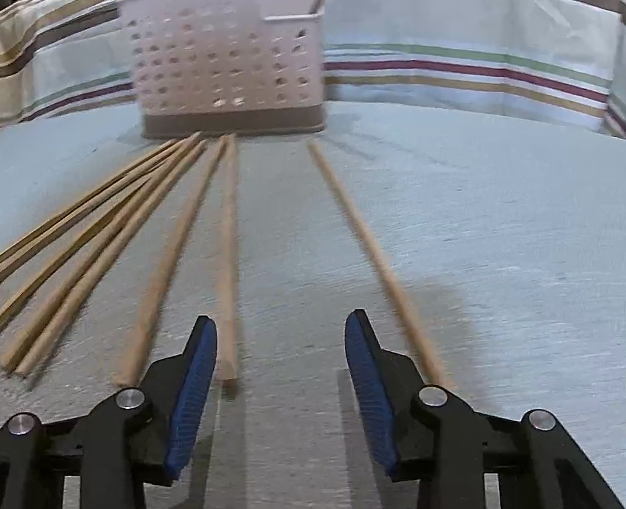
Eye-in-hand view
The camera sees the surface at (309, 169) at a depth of 263 mm.
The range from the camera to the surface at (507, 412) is 116 mm.
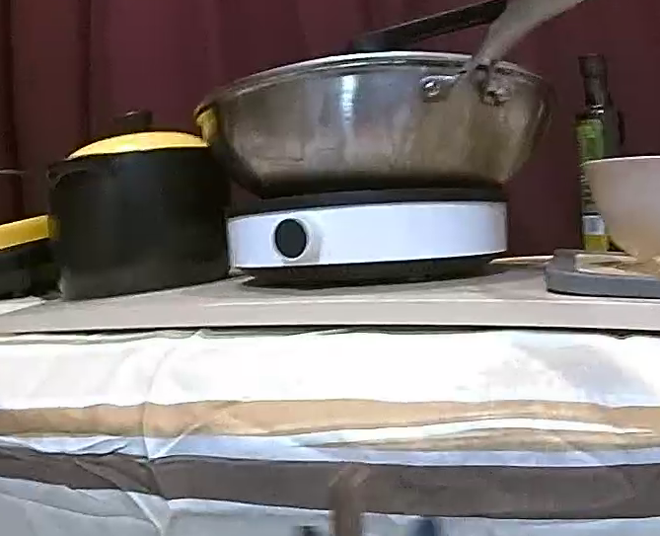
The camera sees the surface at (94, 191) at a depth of 579 mm.
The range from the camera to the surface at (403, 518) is 298 mm.
